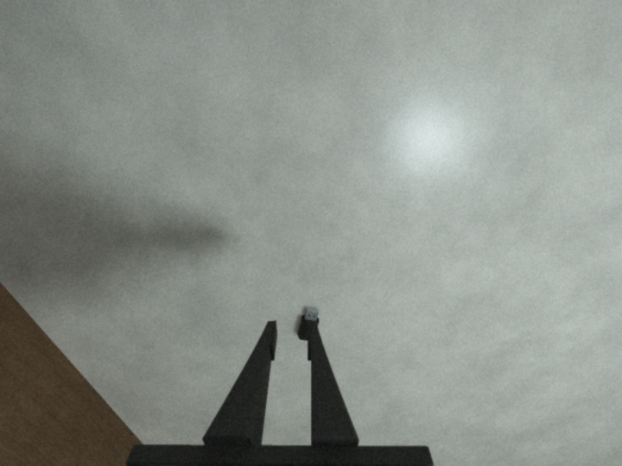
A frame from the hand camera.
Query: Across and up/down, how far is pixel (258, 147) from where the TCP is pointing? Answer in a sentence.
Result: Correction is 0.029 meters left and 0.072 meters up.
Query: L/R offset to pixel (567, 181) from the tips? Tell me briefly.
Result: 0.214 meters right.
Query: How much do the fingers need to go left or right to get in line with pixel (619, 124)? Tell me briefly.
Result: For pixel (619, 124): 0.234 meters right.
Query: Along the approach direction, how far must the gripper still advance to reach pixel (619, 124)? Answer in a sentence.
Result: Pixel (619, 124) is 0.110 meters ahead.
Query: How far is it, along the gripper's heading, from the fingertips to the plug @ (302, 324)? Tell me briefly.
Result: Approx. 0.090 meters.
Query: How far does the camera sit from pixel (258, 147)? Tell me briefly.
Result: 0.209 meters, roughly.
